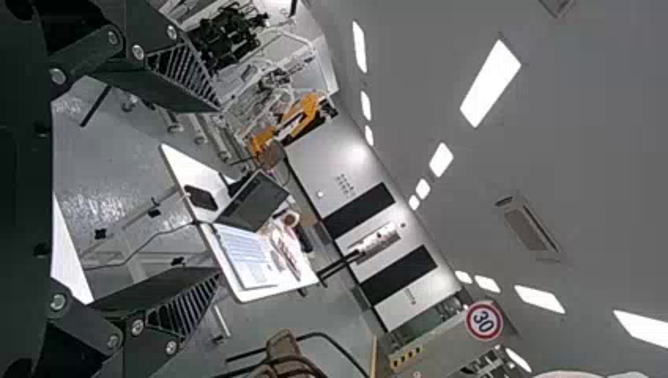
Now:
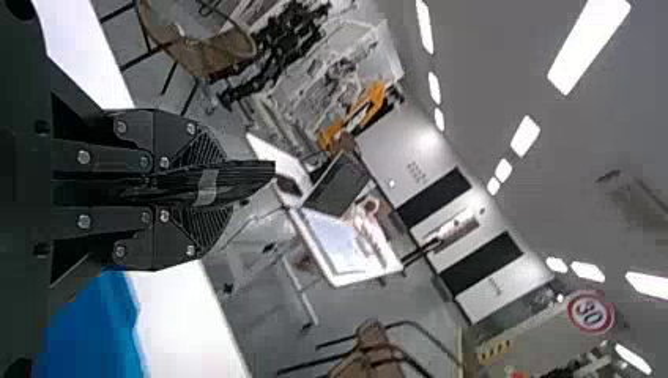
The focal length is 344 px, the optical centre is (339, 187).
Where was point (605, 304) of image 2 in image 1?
[497, 314]
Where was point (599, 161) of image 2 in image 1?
[498, 187]
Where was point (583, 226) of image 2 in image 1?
[485, 243]
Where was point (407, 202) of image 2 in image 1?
[333, 213]
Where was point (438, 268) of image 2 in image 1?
[360, 278]
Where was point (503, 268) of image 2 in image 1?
[419, 279]
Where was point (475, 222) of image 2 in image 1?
[396, 235]
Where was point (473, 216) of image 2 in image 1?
[395, 229]
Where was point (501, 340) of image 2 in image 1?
[412, 348]
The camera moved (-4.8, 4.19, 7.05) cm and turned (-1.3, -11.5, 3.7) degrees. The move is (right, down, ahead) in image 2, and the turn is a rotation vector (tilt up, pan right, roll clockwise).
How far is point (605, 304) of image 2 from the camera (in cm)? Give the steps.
Same point in image 1: (497, 314)
Lens distortion: small
Without the rotation = (497, 314) rotated by (1.3, 11.5, -3.7) degrees = (598, 307)
Shift in x = 598 - 605 = -7 px, too small to triangulate
Depth ≈ 379.1 cm
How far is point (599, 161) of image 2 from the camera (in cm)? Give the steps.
Same point in image 1: (498, 187)
Lens distortion: small
Without the rotation = (498, 187) rotated by (1.3, 11.5, -3.7) degrees = (591, 165)
Shift in x = 591 - 599 = -8 px, too small to triangulate
Depth ≈ 354.1 cm
